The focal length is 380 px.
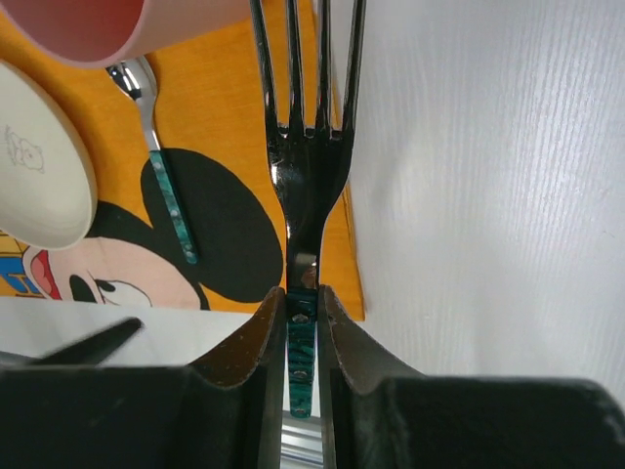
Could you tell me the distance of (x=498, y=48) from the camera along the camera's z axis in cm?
21.8

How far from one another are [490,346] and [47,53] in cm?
35.7

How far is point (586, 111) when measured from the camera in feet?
0.722

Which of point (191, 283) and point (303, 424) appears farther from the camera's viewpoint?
point (303, 424)

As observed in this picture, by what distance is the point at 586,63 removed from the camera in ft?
0.686

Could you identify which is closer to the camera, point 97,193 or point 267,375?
point 267,375

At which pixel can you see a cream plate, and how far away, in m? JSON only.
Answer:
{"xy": [39, 166], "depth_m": 0.379}

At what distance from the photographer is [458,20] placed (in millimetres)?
217

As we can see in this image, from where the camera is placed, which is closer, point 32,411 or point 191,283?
point 32,411

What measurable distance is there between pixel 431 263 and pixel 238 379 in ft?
0.857

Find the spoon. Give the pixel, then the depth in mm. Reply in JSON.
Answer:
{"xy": [161, 176], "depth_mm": 330}

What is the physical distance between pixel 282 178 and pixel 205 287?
1.020 feet

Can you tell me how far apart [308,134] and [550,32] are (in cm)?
18.6

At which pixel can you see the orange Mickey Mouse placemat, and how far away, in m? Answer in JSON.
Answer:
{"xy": [225, 88], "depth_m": 0.279}

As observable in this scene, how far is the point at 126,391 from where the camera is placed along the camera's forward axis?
1.28 inches

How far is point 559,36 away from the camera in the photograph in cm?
20.7

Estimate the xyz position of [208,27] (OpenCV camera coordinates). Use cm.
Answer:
(-5.7, -11.5, 20.8)

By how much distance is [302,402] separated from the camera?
0.187 metres

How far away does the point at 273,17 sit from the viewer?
0.244 meters

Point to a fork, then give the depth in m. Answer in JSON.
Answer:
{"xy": [308, 147], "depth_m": 0.107}

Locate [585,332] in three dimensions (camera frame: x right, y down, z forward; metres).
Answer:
(0.210, 0.073, 0.291)
